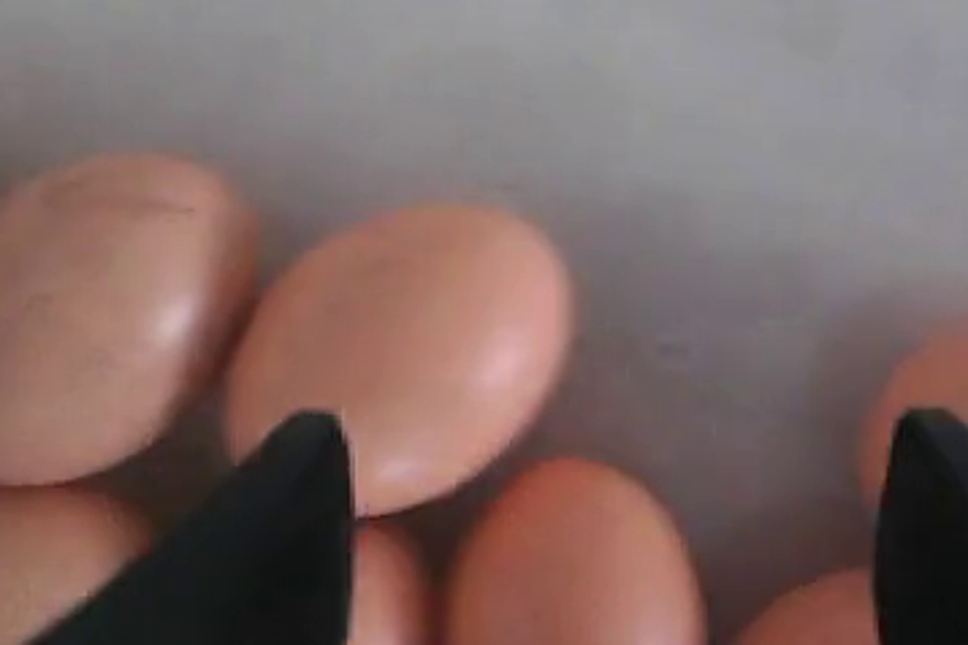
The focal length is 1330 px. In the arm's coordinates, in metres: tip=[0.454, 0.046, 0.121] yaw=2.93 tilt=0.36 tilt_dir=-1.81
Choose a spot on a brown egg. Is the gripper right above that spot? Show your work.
Brown egg: pixel (421, 326)
Spot straight below the gripper: (600, 331)
Offset right in the image: about -0.027 m
Offset up in the image: about 0.006 m
Image right, in the arm's axes = (cos(yaw), sin(yaw)) = (cos(2.93), sin(2.93)) = (-0.978, 0.210)
Image up, in the arm's axes = (-sin(yaw), cos(yaw)) = (-0.210, -0.978)
Move = offset right * image right + offset up * image up = -0.027 * (-0.978, 0.210) + 0.006 * (-0.210, -0.978) = (0.025, -0.012) m
Target = tip + move = (0.454, 0.046) + (0.025, -0.012) = (0.479, 0.034) m
Distance to move = sqrt(0.025^2 + (-0.012)^2) = 0.028 m
Lined up (within 0.02 m)? 0.028 >= 0.02, so no
